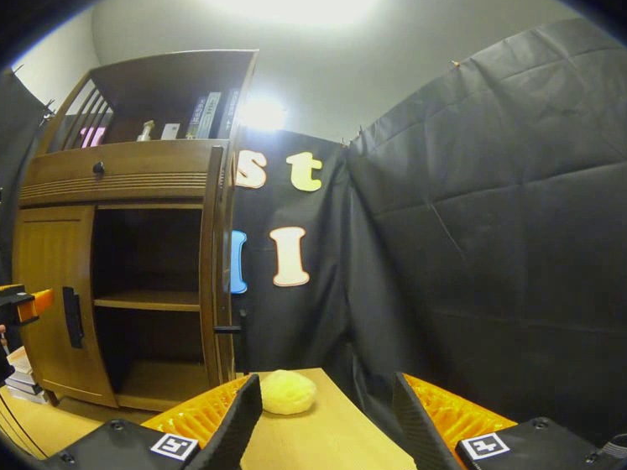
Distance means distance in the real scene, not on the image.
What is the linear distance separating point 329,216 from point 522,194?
3.535 ft

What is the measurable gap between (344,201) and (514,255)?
1.071 meters

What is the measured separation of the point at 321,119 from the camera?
159.2cm

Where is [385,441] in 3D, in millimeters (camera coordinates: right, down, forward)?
(154, 512, 411)

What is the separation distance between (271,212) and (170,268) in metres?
0.688

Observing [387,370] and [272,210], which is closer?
[387,370]

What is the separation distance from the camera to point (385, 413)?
844 mm

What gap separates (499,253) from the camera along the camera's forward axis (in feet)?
1.648

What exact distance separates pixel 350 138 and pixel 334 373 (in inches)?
62.07

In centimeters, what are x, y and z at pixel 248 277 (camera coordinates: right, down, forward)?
(-30.8, 22.3, 123.7)

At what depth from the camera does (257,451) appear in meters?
0.393

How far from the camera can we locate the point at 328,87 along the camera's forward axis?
62.77 inches

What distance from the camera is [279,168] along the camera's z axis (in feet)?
4.643

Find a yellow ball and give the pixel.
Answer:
(288, 393)

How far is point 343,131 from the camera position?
1633mm

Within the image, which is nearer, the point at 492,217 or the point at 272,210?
the point at 492,217

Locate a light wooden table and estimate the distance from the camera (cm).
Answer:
(310, 460), 36.5 cm

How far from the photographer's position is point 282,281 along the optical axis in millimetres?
1290
